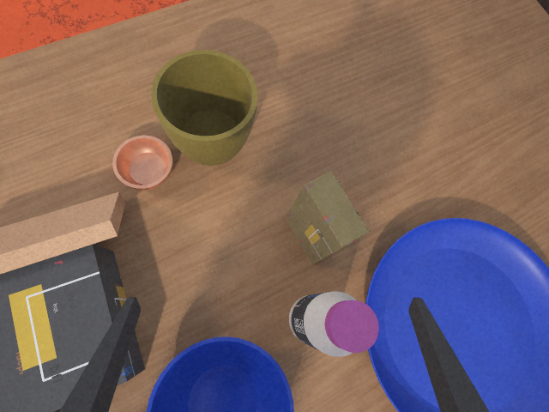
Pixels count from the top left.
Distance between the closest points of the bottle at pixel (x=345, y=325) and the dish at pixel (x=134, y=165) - 6.6 inches
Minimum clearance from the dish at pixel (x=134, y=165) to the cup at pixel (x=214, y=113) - 0.3 inches
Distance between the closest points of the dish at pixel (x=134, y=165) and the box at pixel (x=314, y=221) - 4.7 inches
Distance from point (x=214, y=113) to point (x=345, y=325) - 10.1 inches
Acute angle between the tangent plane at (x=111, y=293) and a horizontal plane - 90°
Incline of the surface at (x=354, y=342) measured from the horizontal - 0°
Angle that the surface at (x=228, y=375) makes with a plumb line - 88°
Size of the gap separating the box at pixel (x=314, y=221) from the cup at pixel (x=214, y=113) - 2.8 inches
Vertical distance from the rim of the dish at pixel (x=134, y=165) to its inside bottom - 0.7 inches
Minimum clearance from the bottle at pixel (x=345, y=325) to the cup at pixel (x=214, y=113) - 5.6 inches
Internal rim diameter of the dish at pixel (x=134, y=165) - 1.9 inches
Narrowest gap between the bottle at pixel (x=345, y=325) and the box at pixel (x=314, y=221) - 1.1 inches
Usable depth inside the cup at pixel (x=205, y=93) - 2.9 inches
